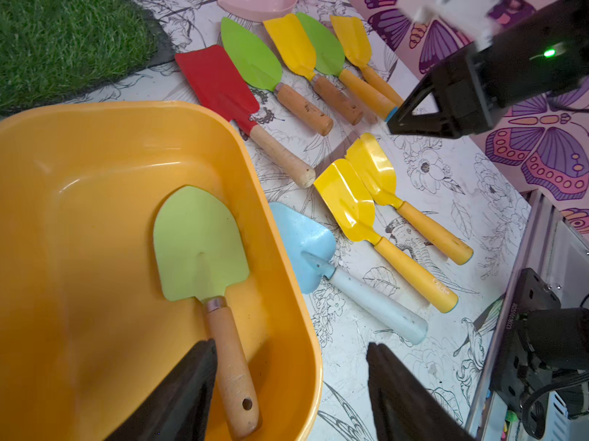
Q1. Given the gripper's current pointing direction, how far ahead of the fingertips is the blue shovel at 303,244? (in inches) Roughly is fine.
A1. Approximately 6 in.

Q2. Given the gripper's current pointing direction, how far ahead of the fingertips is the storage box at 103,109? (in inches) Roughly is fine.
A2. Approximately 5 in.

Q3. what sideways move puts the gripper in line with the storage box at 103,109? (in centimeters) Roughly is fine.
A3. Left by 13 cm.

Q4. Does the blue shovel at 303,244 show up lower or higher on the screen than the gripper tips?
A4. Higher.

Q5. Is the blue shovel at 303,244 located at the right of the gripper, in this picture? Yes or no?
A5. Yes.

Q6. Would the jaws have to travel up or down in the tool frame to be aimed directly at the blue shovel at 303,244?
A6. Down.

